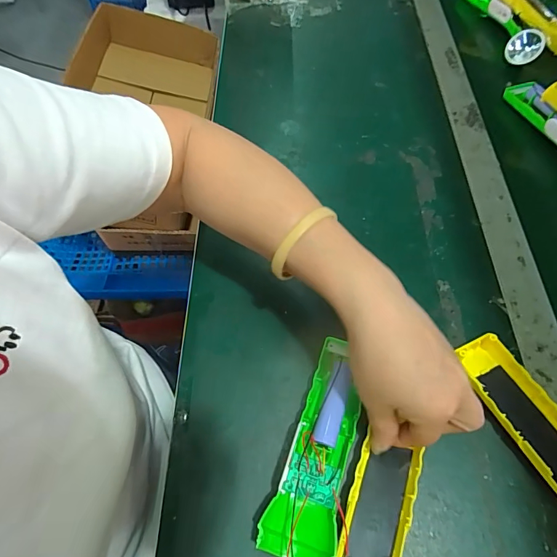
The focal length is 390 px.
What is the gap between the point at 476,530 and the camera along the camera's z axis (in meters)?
0.278

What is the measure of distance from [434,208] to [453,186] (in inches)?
1.56

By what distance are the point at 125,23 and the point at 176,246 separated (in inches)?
17.84

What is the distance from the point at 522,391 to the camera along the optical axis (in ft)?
1.048

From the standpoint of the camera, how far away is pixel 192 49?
0.744 meters

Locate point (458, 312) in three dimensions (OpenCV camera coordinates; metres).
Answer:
(0.167, 0.032, 0.362)

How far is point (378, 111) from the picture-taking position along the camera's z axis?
0.499 meters

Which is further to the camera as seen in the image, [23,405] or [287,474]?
[287,474]

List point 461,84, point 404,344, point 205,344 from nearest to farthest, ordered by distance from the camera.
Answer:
point 404,344
point 205,344
point 461,84

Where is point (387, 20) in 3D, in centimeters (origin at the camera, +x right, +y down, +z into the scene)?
(16.6, -39.3, 60.3)

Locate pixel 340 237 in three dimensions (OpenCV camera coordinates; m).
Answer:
(0.042, -0.027, 0.265)

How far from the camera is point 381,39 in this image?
0.582m

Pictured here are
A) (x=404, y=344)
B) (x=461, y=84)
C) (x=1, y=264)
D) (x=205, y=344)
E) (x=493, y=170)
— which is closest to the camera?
(x=1, y=264)

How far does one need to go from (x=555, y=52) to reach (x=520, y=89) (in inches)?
4.53

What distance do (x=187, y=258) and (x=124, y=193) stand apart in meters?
0.384

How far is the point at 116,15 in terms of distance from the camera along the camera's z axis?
70.6cm

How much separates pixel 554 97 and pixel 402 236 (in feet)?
0.818

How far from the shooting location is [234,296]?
37.7cm

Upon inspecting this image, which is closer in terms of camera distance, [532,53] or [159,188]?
[159,188]

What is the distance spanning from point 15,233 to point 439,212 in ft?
1.262

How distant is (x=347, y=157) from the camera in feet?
1.506

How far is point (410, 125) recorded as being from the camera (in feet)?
1.604

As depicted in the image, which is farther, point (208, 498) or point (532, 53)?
point (532, 53)
